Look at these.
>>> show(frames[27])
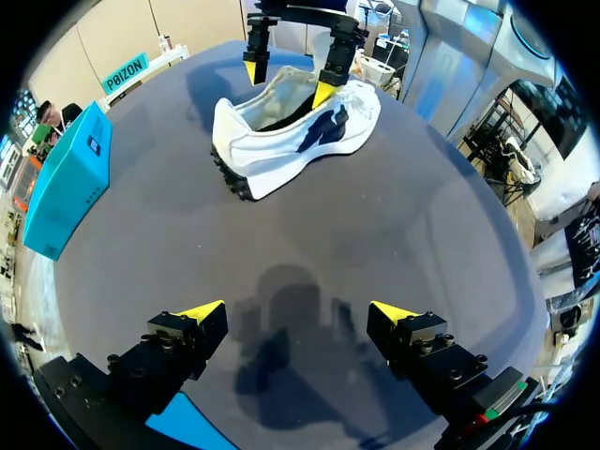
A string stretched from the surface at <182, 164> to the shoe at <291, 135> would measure 20.3 cm.
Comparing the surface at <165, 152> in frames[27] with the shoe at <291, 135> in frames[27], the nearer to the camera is the shoe at <291, 135> in frames[27].
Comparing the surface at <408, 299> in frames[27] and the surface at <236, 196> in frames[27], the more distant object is the surface at <236, 196> in frames[27].
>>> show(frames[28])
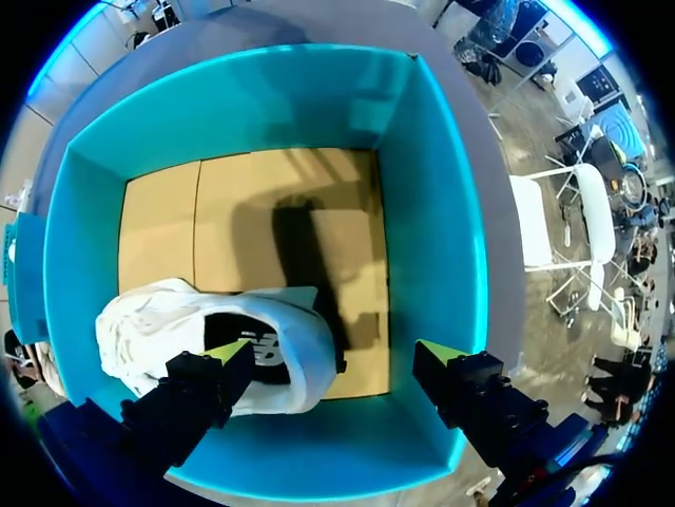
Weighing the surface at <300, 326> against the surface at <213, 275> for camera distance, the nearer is the surface at <300, 326>.
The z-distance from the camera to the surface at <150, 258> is 20.6 cm.
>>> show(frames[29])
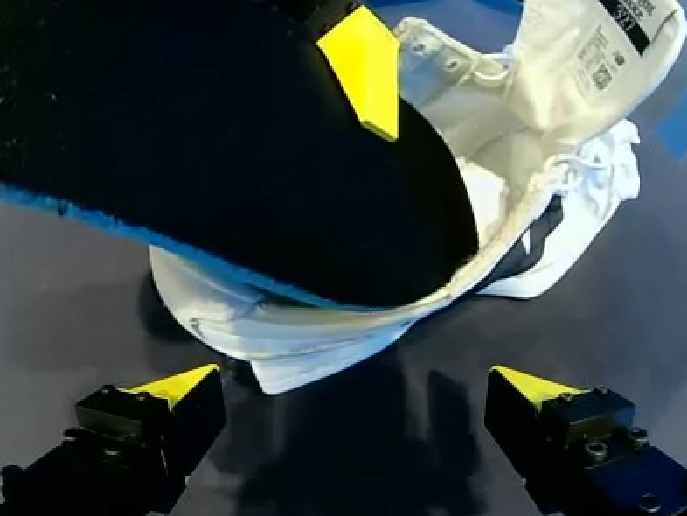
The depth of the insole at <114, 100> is 4.6 cm.
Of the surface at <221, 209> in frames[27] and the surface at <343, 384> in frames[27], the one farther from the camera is the surface at <221, 209> in frames[27].
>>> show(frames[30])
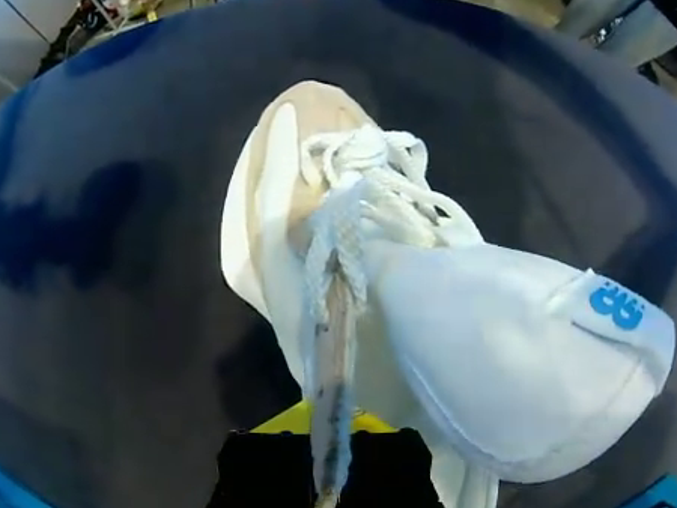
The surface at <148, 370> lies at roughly 21.6 cm from the camera.
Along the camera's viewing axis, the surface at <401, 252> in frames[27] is 22.3 cm out.
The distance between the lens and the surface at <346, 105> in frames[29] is 9.6 cm.
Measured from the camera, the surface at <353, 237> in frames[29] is 8.6 cm away.
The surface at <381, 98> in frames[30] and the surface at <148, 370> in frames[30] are 30.4 cm apart.
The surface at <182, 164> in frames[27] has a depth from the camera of 27.6 cm.
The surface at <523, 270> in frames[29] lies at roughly 16.2 cm from the camera.
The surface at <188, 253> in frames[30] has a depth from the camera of 23.1 cm.
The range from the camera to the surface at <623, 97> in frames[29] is 9.5 cm.
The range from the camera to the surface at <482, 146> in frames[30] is 24.6 cm.
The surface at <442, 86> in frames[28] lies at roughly 26.7 cm from the camera.
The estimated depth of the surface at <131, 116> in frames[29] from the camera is 4.8 cm.
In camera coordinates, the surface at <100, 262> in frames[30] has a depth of 23.1 cm.
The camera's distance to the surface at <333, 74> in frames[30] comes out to 25.7 cm.
